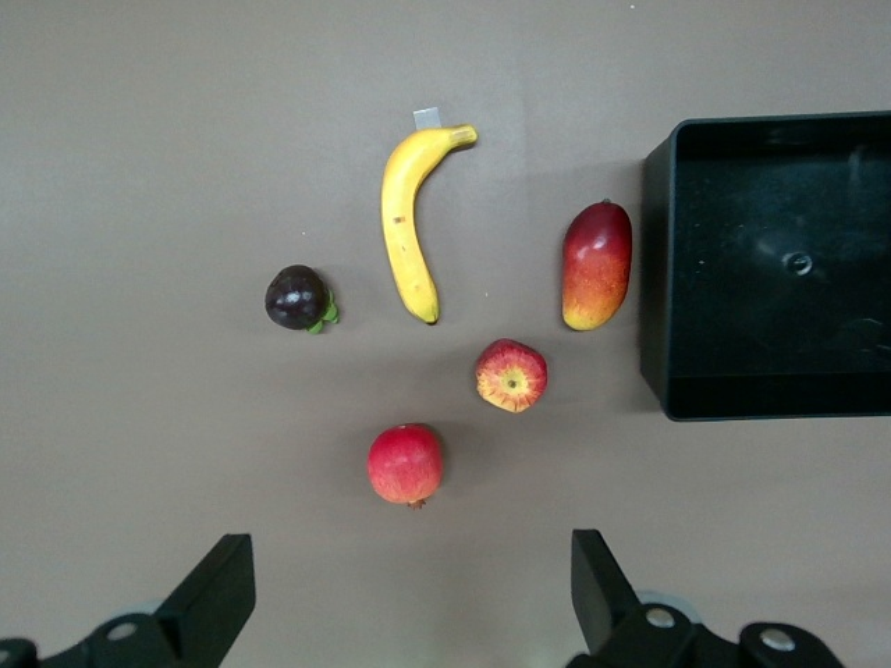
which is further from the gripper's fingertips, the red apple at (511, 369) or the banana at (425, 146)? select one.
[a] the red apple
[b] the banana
b
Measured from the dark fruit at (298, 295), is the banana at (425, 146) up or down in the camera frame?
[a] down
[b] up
b
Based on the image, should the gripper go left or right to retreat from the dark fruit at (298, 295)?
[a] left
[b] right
b
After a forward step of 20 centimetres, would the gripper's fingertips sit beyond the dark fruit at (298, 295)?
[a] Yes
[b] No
b
